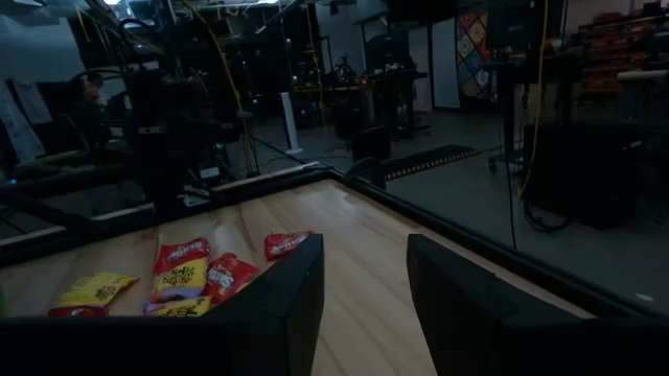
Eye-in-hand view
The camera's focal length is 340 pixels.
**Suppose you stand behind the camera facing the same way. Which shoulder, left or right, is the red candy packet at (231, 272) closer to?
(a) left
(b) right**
a

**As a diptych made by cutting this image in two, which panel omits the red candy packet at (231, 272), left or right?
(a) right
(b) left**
a

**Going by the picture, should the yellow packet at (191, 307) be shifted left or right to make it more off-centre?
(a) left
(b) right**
a

